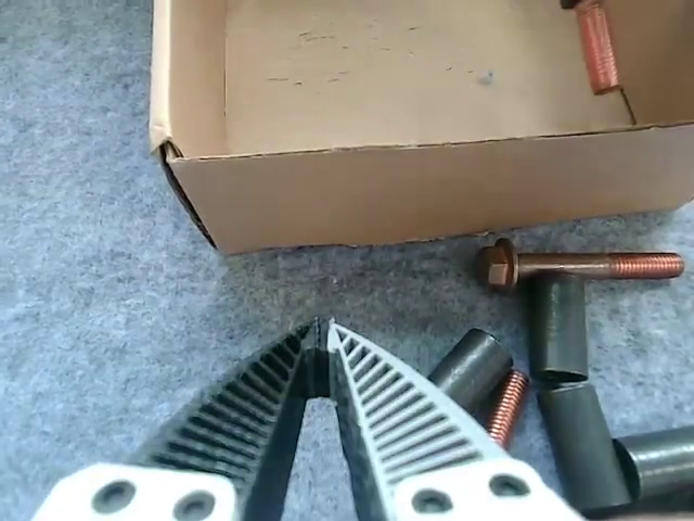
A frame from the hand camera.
* **camera proximity the point at [223, 28] vs the point at [34, 281]:** The point at [34, 281].
* **the box at [434, 190] range from camera:** 15 centimetres.
* **estimated depth of the sleeve at [555, 313]:** 16 centimetres.
* **more distant: the point at [141, 428] or the point at [38, 118]:** The point at [38, 118].
* **the point at [223, 28] distance from the box at [434, 190]:** 13 centimetres.
* **range to the point at [479, 366]:** 15 centimetres.
* **3D distance between the point at [145, 469] and the sleeve at [555, 313]:** 13 centimetres.
* **line length the point at [479, 366] to the point at [141, 428]:** 11 centimetres.
